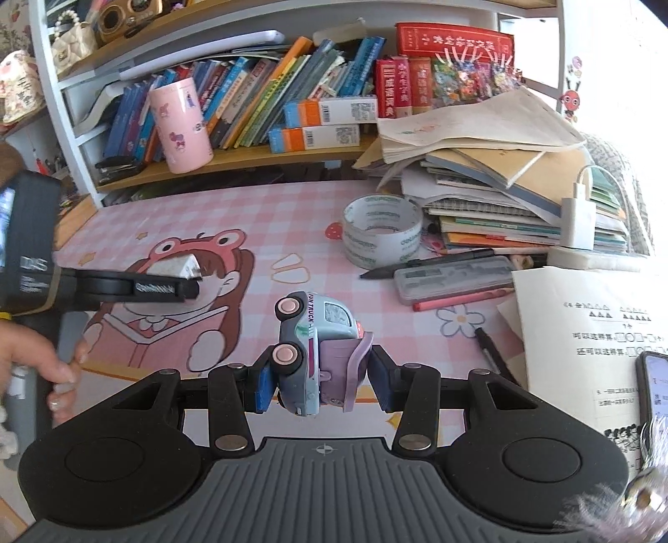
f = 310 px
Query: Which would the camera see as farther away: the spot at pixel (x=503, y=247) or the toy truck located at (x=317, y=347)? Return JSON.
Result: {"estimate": "spot at pixel (x=503, y=247)"}
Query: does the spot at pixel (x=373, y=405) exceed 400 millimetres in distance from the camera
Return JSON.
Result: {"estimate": false}
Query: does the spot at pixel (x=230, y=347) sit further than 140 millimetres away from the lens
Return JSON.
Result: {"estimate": true}
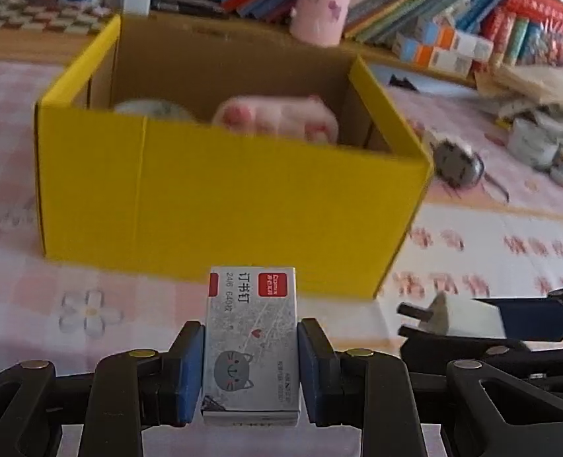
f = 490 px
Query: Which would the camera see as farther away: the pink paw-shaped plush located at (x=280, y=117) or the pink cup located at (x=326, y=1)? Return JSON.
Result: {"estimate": "pink cup"}
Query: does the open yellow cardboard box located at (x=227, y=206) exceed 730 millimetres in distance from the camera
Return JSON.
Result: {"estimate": false}
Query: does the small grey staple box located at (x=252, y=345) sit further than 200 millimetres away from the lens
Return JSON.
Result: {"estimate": false}
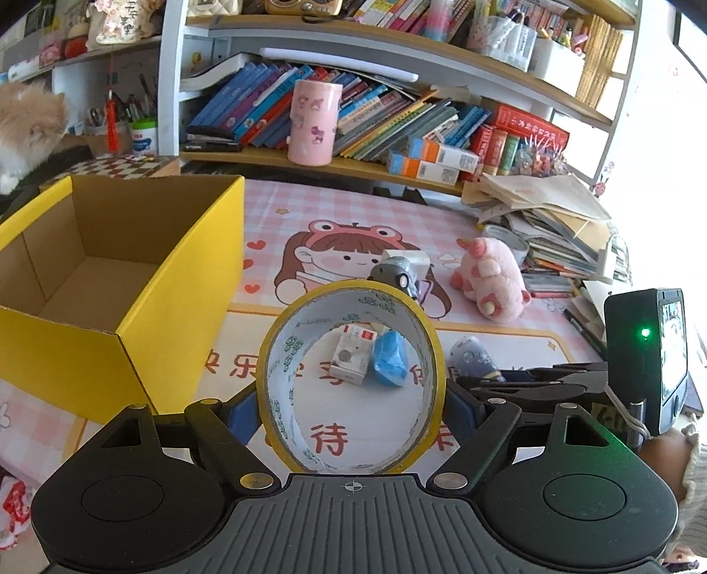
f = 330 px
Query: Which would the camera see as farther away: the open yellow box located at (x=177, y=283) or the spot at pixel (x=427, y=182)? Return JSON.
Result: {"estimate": "spot at pixel (x=427, y=182)"}
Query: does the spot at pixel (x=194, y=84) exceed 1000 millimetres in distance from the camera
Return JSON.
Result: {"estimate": false}
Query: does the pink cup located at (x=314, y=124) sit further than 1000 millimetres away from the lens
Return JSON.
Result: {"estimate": false}
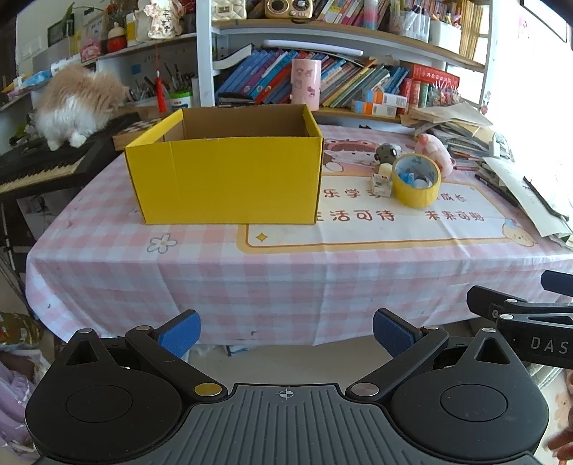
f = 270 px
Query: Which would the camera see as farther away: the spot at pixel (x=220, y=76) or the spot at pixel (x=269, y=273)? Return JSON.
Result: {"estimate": "spot at pixel (x=220, y=76)"}
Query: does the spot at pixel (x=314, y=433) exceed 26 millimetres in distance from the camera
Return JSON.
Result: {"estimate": true}
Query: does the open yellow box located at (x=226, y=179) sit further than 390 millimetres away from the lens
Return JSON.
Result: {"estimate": false}
